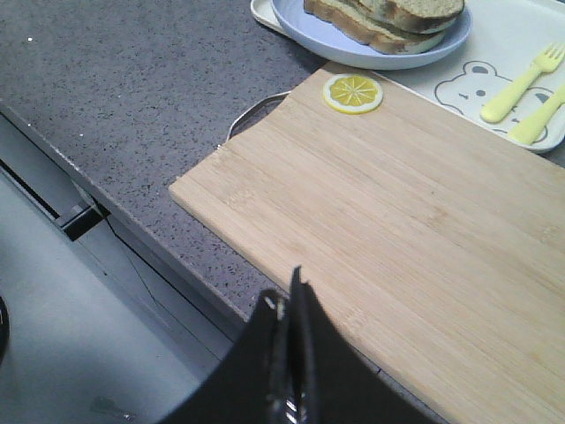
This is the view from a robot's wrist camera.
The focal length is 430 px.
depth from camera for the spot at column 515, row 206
35.3 cm
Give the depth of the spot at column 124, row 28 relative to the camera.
52.3 cm
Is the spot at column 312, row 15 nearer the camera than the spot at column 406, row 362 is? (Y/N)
N
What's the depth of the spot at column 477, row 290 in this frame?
31.0 cm
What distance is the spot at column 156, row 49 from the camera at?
50.0 cm
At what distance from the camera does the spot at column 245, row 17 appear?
53.9 cm
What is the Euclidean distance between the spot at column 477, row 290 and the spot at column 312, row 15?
35.5 cm
